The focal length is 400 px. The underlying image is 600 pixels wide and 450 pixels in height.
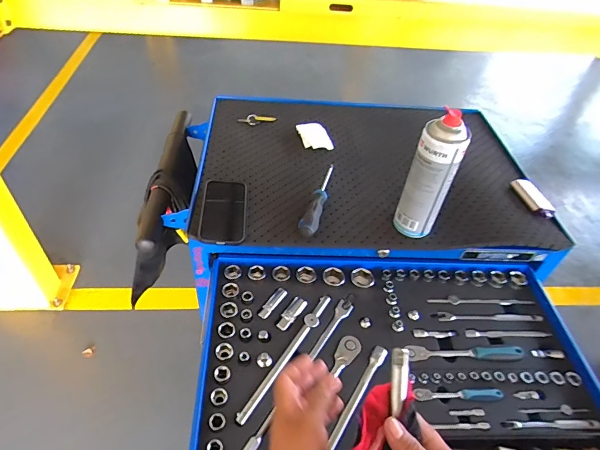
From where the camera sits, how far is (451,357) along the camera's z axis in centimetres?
64.3

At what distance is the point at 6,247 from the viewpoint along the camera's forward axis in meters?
1.291

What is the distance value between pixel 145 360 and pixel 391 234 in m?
1.221

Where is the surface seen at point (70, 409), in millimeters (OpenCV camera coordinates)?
(-838, 669, 1413)

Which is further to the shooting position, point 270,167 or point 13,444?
point 13,444

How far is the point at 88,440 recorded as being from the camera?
4.592ft

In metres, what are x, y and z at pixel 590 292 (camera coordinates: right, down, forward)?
(1.563, 0.363, 2.182)

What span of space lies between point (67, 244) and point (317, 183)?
1.613 m

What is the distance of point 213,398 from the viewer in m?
0.545

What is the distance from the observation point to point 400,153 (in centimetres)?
85.8

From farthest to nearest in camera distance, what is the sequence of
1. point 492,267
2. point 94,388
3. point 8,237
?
point 94,388 > point 8,237 > point 492,267

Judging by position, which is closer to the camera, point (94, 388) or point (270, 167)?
point (270, 167)

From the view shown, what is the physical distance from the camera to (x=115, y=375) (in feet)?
4.871

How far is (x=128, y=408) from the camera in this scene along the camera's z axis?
4.807 feet

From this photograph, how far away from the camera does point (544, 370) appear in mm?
646

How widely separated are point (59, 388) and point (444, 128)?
1.565 meters

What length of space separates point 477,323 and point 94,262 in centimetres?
165.9

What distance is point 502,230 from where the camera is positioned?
27.74 inches

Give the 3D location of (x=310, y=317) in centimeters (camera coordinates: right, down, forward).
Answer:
(1.7, 15.1, 64.8)

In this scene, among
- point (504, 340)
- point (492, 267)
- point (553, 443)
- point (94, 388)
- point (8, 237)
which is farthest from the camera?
point (94, 388)

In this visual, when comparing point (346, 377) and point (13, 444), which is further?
point (13, 444)

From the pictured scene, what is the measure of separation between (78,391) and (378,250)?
134.5 centimetres

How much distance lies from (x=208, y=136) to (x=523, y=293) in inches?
27.97
